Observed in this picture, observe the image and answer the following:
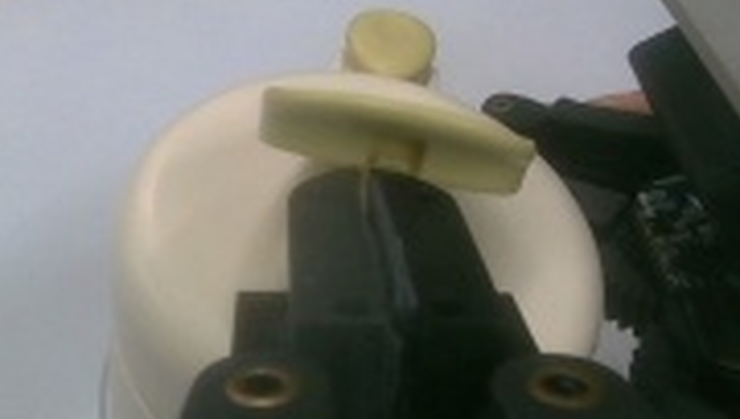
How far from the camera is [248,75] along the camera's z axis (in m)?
0.341

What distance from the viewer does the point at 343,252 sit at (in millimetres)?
91

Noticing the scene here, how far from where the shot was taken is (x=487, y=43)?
0.385 meters

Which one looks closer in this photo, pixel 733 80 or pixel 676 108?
pixel 733 80

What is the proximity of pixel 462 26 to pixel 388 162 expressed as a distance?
0.966 feet

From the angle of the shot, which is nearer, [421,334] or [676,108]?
[421,334]

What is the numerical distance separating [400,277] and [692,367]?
0.255ft

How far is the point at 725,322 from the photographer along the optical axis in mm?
145

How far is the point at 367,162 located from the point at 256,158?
40mm

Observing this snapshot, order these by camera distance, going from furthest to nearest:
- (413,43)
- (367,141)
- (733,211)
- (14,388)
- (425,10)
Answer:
(425,10) > (14,388) > (413,43) > (733,211) > (367,141)

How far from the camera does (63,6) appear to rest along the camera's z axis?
350 mm

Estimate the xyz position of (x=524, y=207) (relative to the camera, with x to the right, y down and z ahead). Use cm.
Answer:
(2.4, 0.0, 14.7)

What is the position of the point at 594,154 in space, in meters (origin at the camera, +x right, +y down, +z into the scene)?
(0.045, -0.011, 0.187)

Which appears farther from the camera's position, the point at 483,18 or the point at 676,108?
the point at 483,18

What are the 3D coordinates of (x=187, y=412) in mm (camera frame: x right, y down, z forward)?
(-14, 16, 67)

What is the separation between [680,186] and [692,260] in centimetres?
1.8

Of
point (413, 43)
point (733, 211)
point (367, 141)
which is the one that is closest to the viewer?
point (367, 141)

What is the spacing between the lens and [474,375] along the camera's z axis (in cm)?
8.0

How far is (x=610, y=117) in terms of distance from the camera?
0.189 m

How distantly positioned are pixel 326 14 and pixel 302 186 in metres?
0.285

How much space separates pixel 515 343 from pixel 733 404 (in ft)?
0.253

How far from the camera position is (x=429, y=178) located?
0.110 m

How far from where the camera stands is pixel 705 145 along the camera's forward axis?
0.128m
